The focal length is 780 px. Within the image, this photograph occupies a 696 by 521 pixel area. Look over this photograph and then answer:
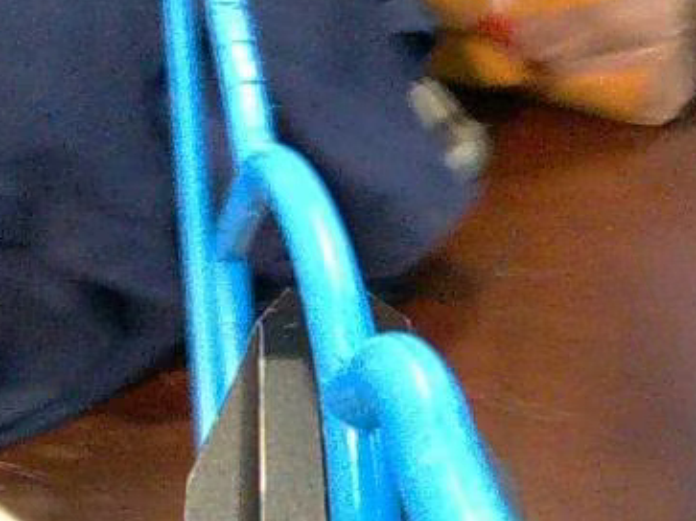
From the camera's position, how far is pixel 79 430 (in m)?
0.29

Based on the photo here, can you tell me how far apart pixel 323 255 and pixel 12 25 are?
0.26 m

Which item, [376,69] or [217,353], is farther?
[376,69]

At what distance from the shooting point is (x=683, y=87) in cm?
42.6

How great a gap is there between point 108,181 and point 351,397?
25.0 centimetres

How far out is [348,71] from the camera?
0.33m

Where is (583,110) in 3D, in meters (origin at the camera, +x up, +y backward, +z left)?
(0.085, -0.443, -0.131)

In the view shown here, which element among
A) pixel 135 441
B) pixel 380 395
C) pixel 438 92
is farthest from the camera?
pixel 438 92

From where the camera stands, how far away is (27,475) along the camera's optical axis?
28.1cm

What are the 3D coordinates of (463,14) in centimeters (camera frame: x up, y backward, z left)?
(14.7, -46.2, -6.8)

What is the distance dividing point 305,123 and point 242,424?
23.5 centimetres

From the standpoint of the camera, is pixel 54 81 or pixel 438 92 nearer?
pixel 54 81

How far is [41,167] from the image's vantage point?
291mm

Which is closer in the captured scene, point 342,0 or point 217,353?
point 217,353

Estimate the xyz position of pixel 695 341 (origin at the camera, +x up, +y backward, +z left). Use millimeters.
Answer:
(-29, -304, -127)

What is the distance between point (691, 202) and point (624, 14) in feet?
0.36

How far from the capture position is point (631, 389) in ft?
0.95

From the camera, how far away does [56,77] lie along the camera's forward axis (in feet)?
0.96

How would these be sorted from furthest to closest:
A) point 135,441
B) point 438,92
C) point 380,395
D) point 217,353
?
point 438,92 > point 135,441 > point 217,353 > point 380,395

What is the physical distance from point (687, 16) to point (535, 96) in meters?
0.09

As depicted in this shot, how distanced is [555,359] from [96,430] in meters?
0.18

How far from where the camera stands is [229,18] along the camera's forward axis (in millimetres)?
137

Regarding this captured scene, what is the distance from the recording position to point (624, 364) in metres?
0.30
